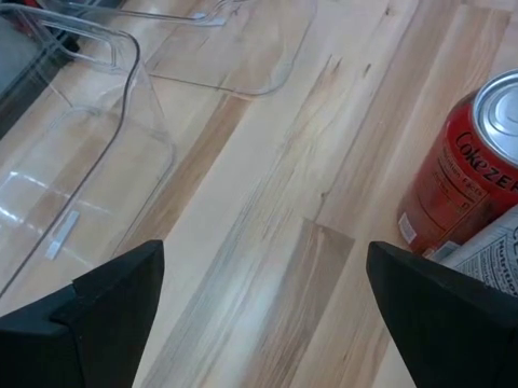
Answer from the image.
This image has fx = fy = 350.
Gripper needs to face the can located at x=505, y=143. What's the shift across and up/down? No need to be exact. I'd say 10cm to the right and 3cm up.
Determine if the end effector, advanced 6cm along its pointing direction, would still be short of the can located at x=505, y=143. no
